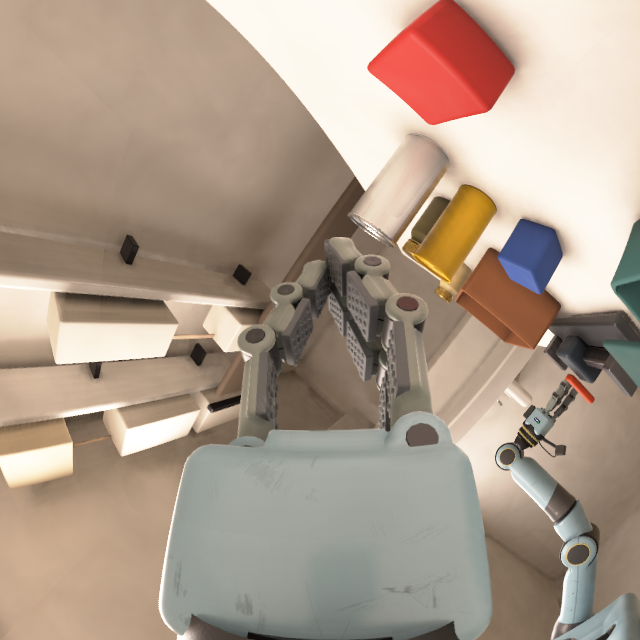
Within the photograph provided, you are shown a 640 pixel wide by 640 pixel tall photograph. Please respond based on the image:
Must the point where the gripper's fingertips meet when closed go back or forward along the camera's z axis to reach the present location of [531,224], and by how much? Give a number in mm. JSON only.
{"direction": "forward", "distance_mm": 79}

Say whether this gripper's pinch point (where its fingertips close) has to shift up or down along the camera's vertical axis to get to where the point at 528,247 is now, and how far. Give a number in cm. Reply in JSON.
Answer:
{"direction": "up", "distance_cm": 5.3}

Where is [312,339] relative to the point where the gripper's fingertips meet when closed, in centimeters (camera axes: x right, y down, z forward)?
(-9.5, 25.5, 322.6)

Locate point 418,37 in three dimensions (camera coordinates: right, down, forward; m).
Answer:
(0.045, -0.129, 0.075)

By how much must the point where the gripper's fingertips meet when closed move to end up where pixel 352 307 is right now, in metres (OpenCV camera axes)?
(0.008, 0.015, -0.032)

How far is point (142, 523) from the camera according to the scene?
3.136 feet

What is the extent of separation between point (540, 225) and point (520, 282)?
0.069 m

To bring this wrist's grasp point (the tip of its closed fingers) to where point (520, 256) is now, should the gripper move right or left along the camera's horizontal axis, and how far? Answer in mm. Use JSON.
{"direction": "right", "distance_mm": 197}

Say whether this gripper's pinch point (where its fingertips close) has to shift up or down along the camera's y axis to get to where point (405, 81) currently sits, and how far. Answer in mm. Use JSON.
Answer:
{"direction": "up", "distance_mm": 116}

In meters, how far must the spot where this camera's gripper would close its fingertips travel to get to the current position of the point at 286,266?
1.862

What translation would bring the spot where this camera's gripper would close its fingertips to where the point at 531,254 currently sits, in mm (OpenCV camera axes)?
(204, -45, 72)

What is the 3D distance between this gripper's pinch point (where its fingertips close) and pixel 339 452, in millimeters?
101

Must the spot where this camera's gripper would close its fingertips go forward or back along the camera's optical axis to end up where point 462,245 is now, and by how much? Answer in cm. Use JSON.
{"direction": "forward", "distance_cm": 13.0}

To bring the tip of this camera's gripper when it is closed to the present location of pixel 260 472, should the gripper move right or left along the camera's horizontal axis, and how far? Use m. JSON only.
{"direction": "left", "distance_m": 0.017}

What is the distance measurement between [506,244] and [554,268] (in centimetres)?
6.3

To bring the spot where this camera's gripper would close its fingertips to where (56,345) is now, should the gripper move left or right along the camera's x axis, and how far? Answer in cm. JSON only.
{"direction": "left", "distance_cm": 75.5}

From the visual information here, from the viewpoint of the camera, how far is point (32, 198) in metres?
0.492

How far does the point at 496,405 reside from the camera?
254.3 centimetres

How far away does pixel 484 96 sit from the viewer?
90 millimetres
